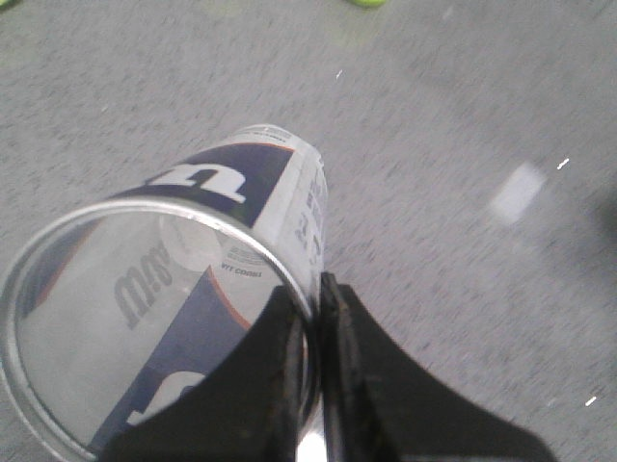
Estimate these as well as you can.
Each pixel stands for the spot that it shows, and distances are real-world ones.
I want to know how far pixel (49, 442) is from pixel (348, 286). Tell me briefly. About 9.0 cm, straight-line.
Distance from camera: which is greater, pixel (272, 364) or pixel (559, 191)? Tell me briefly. Pixel (559, 191) is the more distant one.
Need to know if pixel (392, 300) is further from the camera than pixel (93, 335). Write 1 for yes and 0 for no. 1
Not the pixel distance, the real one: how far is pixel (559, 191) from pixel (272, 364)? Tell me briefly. They're about 40.6 cm apart.
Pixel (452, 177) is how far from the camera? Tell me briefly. Around 39.7 cm.
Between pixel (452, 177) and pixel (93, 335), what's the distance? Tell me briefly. Roughly 32.0 cm.
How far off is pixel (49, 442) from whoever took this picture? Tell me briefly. 12.7 cm.
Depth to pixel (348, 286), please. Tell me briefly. It's roughly 12.0 cm from the lens.
